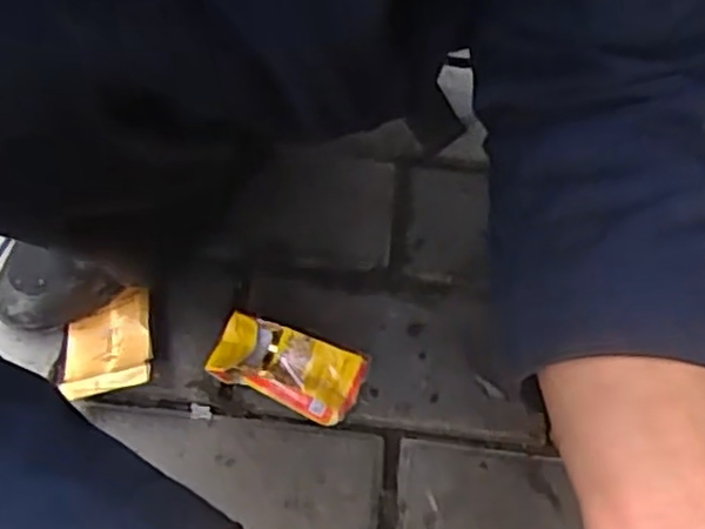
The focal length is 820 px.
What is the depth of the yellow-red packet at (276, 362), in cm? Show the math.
Opposite edges: (218, 341), (358, 398)
Real size: about 11.5 cm
Size in the image = sqrt((358 - 218)^2 + (398 - 341)^2) = 151 px
Distance = focal length * real size / size in the image = 820 * 11.5 / 151 = 62.5 cm
